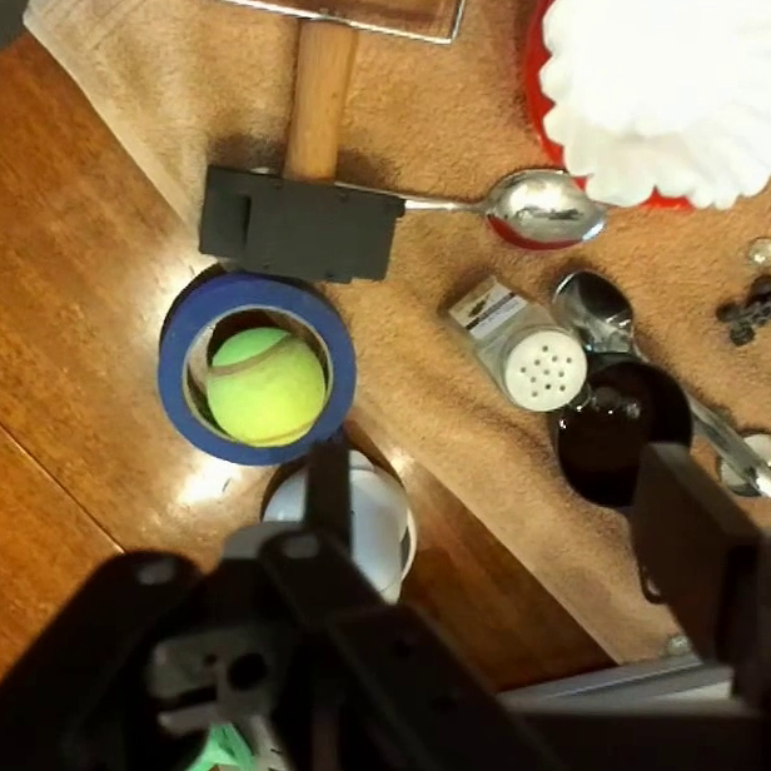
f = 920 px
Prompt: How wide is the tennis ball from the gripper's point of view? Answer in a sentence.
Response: I'd estimate 6.2 cm.

